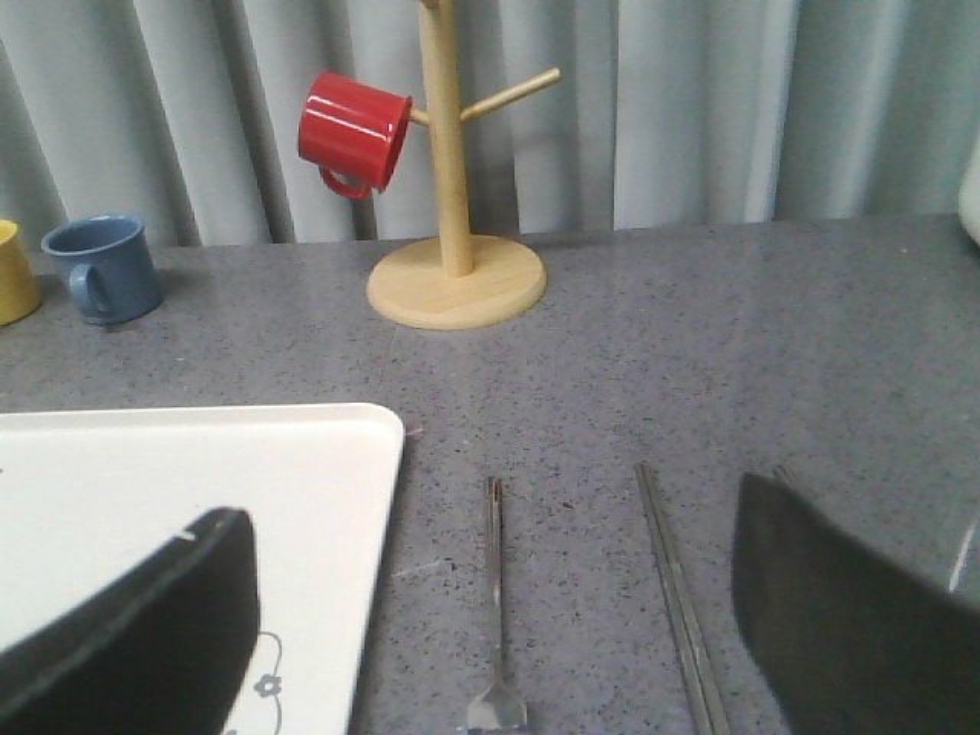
Is the long-handled metal utensil at (498, 708) less than 10 centimetres from the gripper's fingertips?

No.

What's the straight-line gap from fingertip to the white plate at (100, 486) in cm? Digits only.

39.8

